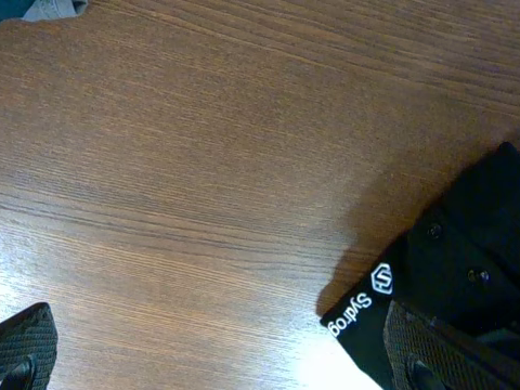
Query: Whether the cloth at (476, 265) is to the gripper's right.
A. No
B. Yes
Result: B.
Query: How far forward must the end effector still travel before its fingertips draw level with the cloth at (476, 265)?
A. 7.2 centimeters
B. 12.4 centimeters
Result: B.
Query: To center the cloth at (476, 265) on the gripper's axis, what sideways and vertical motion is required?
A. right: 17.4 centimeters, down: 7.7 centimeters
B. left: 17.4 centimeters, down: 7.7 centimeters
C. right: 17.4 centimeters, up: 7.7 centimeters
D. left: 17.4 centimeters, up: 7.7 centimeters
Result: A.
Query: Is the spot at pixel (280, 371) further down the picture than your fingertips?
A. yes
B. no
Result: A.
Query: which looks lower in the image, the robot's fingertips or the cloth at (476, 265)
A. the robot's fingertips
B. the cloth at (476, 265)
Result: A.
